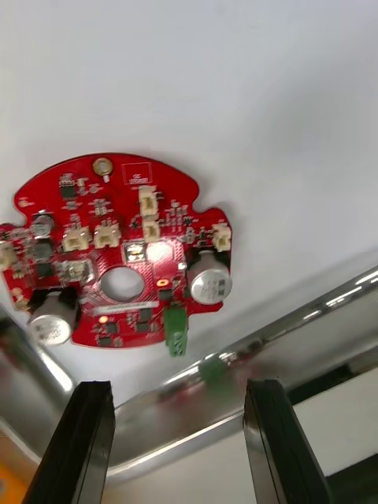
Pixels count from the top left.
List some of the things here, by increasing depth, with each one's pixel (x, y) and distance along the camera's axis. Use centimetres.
- red circuit board: [92, 201], 10.9 cm
- shiny metal tray: [199, 405], 13.8 cm

